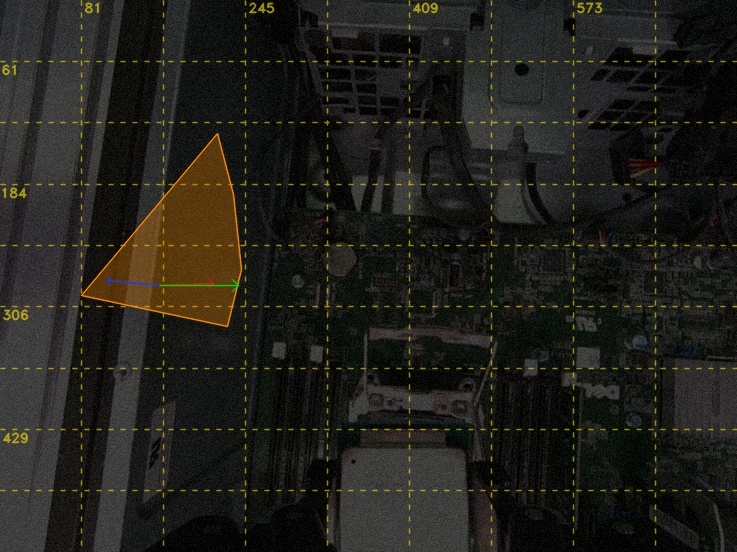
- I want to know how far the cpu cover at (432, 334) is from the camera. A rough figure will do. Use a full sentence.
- The distance from the camera to the cpu cover at (432, 334) is 26 cm.
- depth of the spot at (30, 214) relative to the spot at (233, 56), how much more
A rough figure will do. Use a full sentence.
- From the camera, the spot at (30, 214) is more distant than the spot at (233, 56) by 12 cm.
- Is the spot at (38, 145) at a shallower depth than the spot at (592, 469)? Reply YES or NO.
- NO
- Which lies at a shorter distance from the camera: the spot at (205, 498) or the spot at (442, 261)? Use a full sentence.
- Comparing the spot at (205, 498) and the spot at (442, 261), the smaller distance from the camera belongs to the spot at (205, 498).
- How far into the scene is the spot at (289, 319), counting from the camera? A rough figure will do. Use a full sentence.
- The distance between the lens and the spot at (289, 319) is 27 cm.
